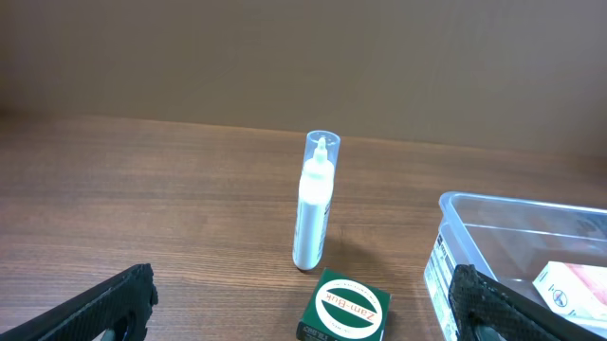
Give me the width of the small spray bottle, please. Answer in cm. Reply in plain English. 2.8 cm wide.
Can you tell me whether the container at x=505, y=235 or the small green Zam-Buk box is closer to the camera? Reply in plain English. I'd say the small green Zam-Buk box.
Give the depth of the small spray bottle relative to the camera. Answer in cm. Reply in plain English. The depth is 27.1 cm.
